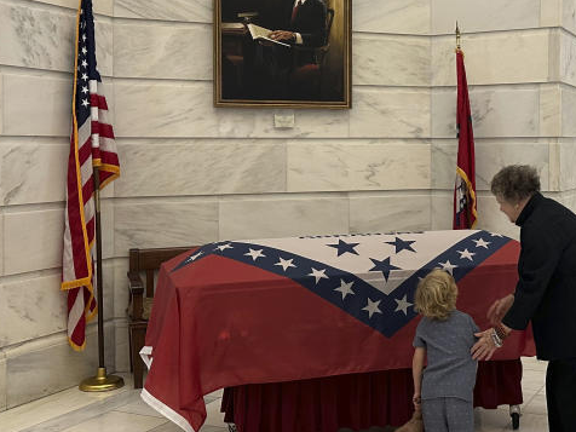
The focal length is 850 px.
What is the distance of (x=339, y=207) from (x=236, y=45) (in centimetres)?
157

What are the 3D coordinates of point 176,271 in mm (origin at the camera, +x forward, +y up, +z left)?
(4563, -288, 573)

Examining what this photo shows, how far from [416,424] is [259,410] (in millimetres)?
1003

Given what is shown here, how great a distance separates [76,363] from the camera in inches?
244

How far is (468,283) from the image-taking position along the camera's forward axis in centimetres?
466

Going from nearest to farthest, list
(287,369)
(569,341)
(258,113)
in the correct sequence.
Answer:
1. (569,341)
2. (287,369)
3. (258,113)

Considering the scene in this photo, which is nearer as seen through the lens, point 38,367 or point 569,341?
point 569,341

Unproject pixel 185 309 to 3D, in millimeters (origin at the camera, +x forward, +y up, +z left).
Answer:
(4294, -454, 492)

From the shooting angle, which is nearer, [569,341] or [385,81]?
[569,341]

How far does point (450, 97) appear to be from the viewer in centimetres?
730

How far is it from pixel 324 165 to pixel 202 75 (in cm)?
123

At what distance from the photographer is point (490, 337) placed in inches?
145

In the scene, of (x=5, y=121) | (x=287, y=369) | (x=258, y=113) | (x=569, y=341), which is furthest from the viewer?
(x=258, y=113)

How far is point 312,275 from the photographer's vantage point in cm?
446

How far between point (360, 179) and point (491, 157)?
1.16 meters

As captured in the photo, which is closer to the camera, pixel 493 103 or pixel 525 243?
pixel 525 243

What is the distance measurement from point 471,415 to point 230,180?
3614mm

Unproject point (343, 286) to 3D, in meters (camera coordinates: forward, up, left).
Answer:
(4.49, -0.37, -0.29)

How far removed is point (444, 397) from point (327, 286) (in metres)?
1.01

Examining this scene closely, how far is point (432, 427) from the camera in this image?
147 inches

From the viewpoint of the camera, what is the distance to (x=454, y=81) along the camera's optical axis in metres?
7.29

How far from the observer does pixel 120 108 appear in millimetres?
6496

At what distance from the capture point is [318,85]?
22.9ft
